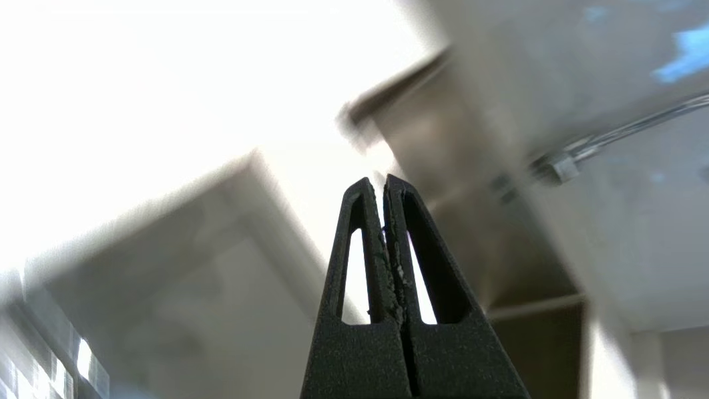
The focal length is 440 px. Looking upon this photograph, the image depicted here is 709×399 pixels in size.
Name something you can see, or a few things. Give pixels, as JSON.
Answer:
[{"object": "faucet", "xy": [644, 125]}]

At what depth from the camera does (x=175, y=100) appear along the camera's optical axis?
0.286m

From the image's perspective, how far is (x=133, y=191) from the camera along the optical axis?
9.76 inches

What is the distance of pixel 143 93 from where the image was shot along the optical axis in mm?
271

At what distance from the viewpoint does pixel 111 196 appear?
238 millimetres

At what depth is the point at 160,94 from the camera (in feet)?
0.915

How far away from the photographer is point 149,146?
26.3 cm

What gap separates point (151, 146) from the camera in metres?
0.264

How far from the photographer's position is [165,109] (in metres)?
0.278

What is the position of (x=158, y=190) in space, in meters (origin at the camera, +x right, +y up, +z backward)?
(-0.118, 0.005, -0.258)
